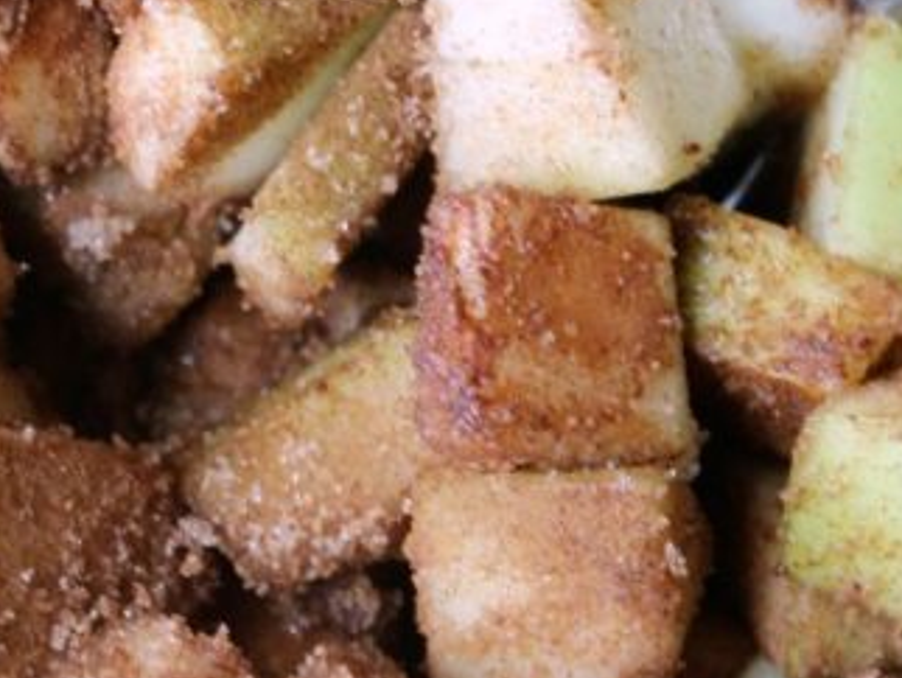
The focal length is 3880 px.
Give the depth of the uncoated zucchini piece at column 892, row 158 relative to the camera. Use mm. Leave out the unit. 286
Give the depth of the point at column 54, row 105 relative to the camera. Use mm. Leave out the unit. 284
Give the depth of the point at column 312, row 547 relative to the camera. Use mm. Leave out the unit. 284
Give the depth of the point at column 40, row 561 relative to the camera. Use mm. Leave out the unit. 277
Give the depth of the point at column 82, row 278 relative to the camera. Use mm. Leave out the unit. 290
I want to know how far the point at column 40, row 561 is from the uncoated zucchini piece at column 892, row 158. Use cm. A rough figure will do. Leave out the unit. 7
